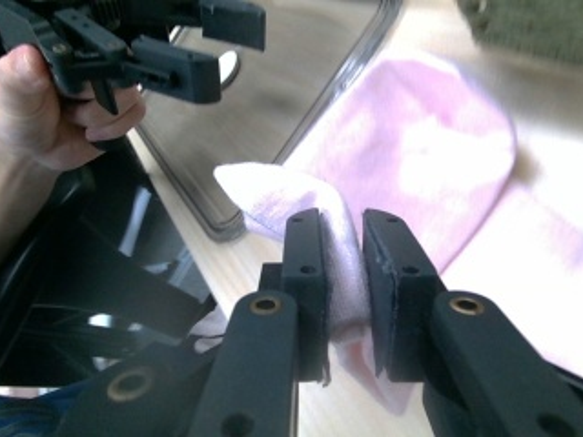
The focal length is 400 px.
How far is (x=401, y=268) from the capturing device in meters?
0.075

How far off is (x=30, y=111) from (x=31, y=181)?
108 mm

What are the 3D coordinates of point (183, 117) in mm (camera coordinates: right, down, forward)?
(-101, -95, 375)

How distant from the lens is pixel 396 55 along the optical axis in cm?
22.0

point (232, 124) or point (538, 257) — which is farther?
point (232, 124)

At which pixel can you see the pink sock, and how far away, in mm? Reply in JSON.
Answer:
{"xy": [418, 144], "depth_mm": 175}

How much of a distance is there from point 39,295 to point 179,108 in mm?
258

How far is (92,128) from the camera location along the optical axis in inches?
10.49

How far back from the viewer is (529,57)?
0.542ft

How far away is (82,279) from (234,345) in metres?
0.457

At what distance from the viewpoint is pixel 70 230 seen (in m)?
0.399

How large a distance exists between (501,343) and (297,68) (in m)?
0.254

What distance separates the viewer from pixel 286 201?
12.7cm

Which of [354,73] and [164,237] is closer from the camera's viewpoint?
[354,73]

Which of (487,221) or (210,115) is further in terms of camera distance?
(210,115)

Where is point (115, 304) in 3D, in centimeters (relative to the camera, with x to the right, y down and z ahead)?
(-21.2, 10.5, 48.7)

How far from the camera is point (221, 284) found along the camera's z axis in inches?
9.98

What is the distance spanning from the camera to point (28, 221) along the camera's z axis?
0.373 meters
